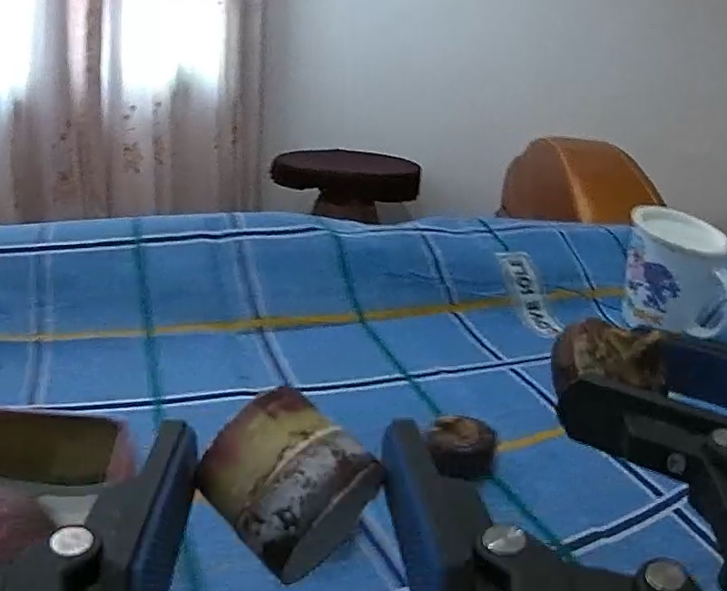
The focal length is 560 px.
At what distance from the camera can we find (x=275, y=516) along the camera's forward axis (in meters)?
0.097

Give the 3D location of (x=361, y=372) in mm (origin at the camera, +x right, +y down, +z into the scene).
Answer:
(-1, 49, 350)

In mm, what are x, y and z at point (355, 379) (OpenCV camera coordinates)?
(-5, 52, 342)

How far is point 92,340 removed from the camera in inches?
13.36

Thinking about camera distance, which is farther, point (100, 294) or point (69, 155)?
point (69, 155)

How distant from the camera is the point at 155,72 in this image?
5.448 feet

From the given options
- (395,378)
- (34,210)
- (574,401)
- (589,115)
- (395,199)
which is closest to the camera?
(574,401)

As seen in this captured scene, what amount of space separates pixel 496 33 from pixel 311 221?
224.9 cm

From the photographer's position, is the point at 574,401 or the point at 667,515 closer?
the point at 574,401

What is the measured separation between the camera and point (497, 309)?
45.1cm

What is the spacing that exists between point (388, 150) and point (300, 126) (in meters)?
0.432

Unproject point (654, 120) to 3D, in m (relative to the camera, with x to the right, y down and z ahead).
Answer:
(1.416, -0.818, 2.300)

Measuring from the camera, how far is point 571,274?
491 millimetres

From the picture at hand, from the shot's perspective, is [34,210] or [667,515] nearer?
[667,515]

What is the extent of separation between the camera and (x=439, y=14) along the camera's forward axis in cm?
228.8

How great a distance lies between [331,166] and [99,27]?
106.2 cm

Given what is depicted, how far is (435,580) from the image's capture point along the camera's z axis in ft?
0.247

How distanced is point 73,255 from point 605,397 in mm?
368

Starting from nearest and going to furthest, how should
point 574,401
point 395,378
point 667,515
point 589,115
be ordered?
point 574,401 → point 667,515 → point 395,378 → point 589,115

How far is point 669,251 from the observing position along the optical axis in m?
0.409

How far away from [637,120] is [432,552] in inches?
107.25

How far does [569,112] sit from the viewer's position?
92.65 inches

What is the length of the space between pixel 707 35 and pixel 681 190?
794 millimetres
